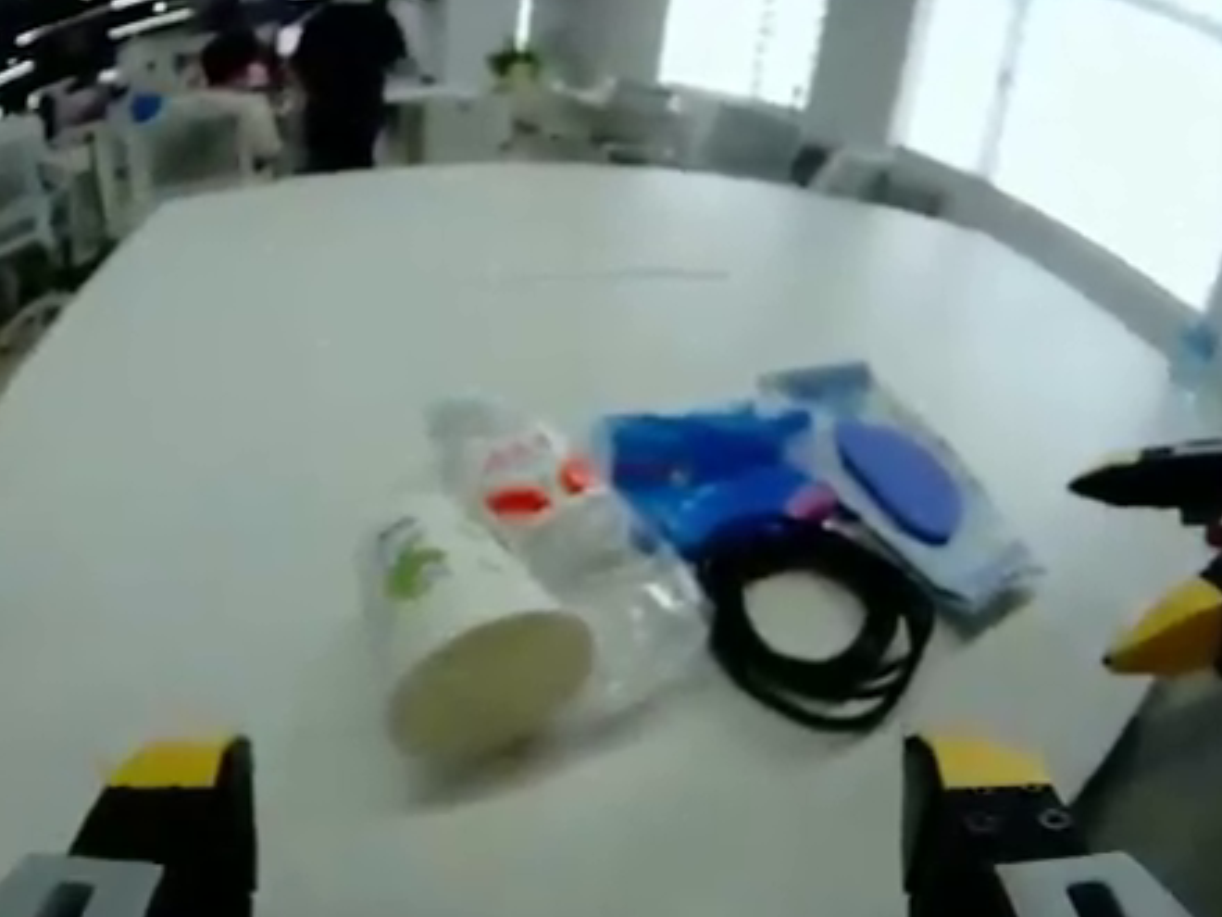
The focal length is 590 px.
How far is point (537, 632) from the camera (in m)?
0.17
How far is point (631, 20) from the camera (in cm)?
374.4
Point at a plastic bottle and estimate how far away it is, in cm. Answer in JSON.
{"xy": [515, 473], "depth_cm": 23.5}
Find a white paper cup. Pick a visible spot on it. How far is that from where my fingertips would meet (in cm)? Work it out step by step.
Where the fingertips would meet: at (562, 721), depth ≈ 12.4 cm
White paper cup: at (479, 648), depth ≈ 16.3 cm
Forward = object depth − fingertip depth = 16.3 − 12.4 = 3.9 cm
Right of the fingertips ≈ -2.5 cm
Down from the fingertips ≈ -0.6 cm
Distance = √(forward² + right² + down²) = √(3.9² + (-2.5)² + (-0.6)²) = 4.7 cm
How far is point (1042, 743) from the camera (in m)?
0.20
